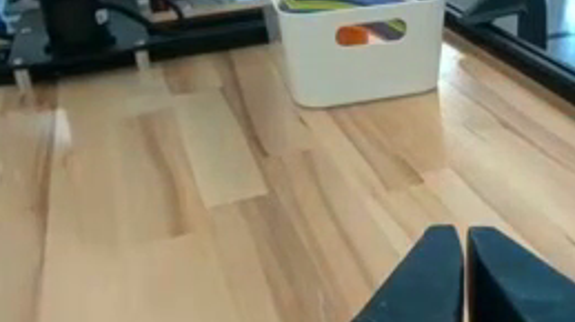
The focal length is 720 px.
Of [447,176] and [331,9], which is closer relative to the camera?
[447,176]

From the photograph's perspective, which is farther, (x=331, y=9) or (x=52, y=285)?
(x=331, y=9)

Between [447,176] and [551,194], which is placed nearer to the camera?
[551,194]

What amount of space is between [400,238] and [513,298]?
0.333 m

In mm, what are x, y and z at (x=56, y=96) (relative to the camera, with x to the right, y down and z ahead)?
(-200, -58, 672)

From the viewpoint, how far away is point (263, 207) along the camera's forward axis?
459 millimetres

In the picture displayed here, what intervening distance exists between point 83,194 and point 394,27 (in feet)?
0.865

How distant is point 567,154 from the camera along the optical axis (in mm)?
470

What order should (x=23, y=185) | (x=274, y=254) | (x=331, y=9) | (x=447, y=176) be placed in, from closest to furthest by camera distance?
(x=274, y=254) → (x=447, y=176) → (x=23, y=185) → (x=331, y=9)

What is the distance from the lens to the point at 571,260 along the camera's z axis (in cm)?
36.8

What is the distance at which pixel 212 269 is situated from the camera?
0.404 m

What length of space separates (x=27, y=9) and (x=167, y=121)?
0.326 m

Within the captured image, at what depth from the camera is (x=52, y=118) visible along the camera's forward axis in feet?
2.049

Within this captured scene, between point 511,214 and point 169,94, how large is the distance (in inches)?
13.57

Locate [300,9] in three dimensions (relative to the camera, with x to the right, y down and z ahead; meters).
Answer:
(0.013, -0.124, 0.591)

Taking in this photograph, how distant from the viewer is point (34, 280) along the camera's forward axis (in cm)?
41.7

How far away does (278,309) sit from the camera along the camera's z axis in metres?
0.367

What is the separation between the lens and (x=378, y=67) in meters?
0.584

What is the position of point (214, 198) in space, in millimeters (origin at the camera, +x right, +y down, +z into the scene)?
(-44, 24, 475)

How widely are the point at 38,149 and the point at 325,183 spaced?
0.760 ft

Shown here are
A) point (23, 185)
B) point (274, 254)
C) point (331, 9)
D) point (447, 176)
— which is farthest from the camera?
point (331, 9)

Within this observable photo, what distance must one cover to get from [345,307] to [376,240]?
0.061 metres

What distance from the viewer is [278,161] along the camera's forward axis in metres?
0.513
